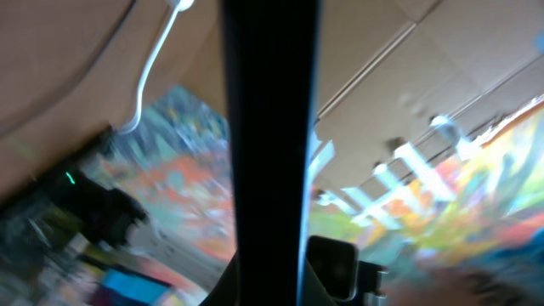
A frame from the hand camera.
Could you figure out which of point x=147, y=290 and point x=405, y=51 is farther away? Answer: Point x=147, y=290.
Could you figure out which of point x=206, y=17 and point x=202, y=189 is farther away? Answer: Point x=202, y=189.
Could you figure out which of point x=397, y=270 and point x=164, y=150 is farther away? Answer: Point x=397, y=270.
